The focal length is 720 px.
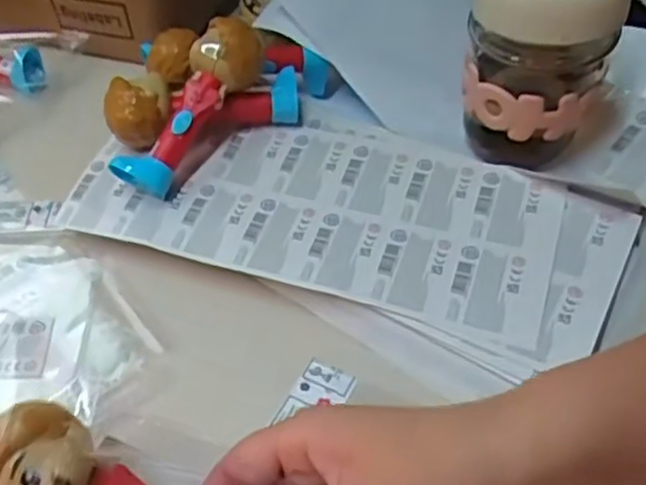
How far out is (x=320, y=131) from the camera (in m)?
0.470

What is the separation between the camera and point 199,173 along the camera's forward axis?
44.9 centimetres

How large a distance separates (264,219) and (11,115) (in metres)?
0.229

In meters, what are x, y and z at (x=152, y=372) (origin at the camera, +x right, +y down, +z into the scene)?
(-0.094, 0.072, 0.389)

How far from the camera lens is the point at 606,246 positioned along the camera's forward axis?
1.341 feet

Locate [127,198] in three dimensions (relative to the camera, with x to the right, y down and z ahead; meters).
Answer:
(-0.121, -0.028, 0.437)

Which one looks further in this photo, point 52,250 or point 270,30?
point 270,30

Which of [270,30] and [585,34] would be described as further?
[270,30]

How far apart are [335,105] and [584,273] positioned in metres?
0.206

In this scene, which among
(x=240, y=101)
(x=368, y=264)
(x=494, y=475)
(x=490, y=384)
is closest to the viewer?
(x=494, y=475)

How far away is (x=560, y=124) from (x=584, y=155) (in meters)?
0.047

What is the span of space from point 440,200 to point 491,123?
0.190 ft

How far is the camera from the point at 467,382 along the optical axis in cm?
36.9

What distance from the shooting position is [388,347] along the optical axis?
38.4 centimetres

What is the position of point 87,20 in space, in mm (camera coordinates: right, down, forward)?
(-180, -170, 541)

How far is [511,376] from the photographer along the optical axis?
1.182 ft

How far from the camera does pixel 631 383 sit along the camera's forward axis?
0.304 m

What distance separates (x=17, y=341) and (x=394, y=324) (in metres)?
0.211

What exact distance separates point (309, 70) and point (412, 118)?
0.268 ft

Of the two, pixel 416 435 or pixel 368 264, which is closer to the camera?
pixel 416 435

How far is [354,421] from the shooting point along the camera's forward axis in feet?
0.976

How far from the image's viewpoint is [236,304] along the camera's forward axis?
0.416 metres

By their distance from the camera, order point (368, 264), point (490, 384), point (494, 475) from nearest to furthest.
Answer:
point (494, 475) → point (490, 384) → point (368, 264)
